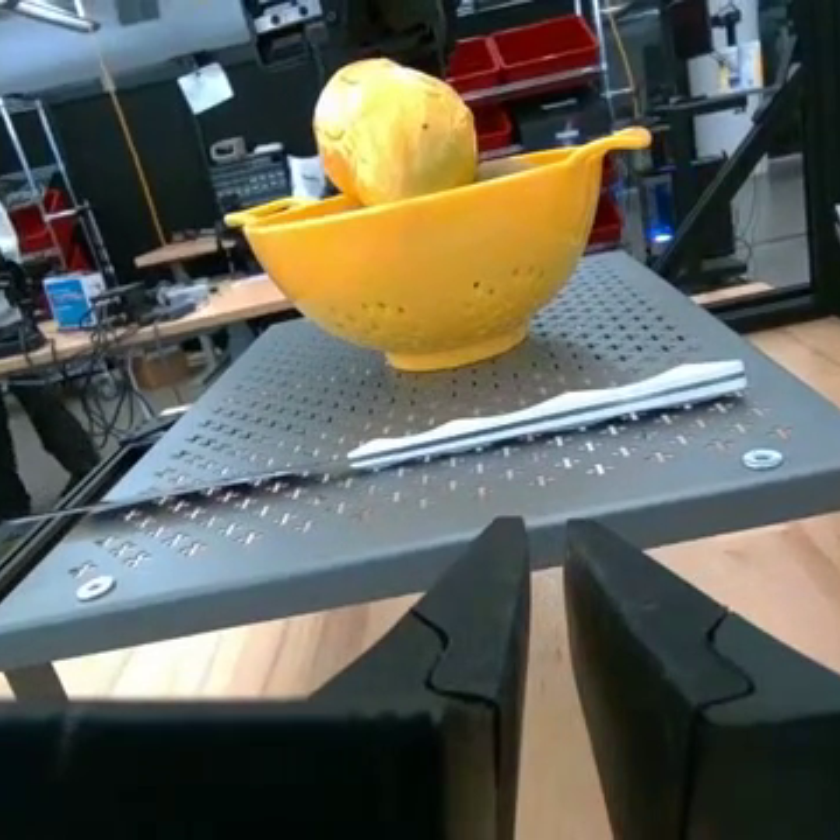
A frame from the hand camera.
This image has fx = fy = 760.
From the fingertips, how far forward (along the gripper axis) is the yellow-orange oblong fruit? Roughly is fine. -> Something like 17 centimeters.
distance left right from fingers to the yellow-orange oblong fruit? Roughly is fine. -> Looks like 4 centimeters to the left.
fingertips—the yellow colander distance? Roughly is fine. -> The gap is 17 centimeters.
